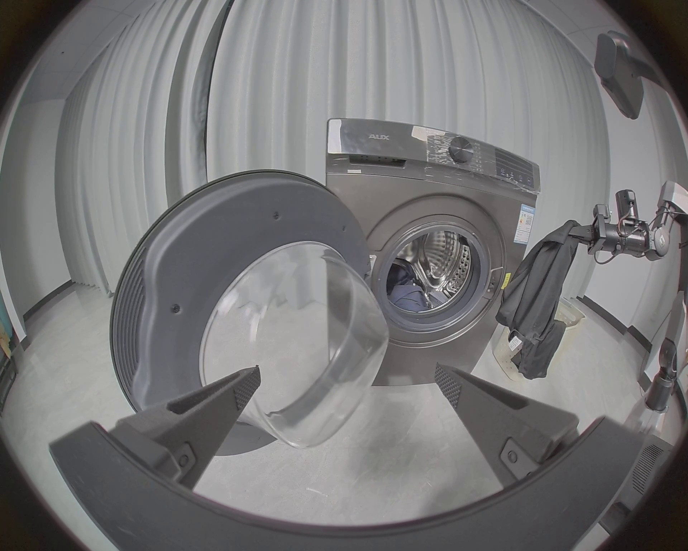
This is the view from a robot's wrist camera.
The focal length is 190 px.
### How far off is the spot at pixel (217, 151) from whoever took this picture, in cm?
73.6

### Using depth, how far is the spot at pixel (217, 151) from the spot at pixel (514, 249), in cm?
132.3

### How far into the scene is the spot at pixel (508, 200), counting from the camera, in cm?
36.3

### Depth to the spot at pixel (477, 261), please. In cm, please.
45.4

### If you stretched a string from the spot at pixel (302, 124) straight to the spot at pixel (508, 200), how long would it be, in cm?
92.3

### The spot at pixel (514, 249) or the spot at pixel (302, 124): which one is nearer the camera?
spot at pixel (514, 249)

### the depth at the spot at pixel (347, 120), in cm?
32.2

